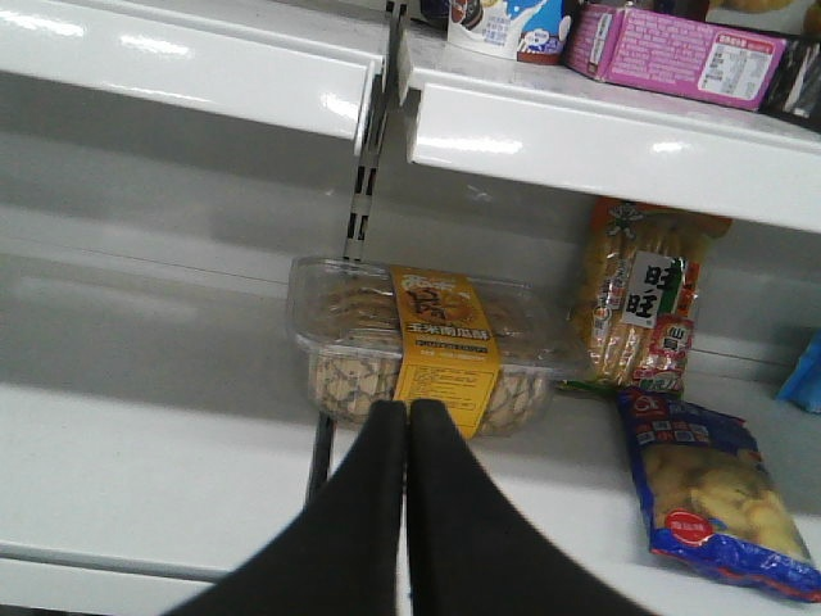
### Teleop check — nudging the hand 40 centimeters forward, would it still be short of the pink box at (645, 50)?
No

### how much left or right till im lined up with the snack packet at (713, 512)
Approximately 8.4 inches to the right.

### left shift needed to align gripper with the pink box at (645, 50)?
No

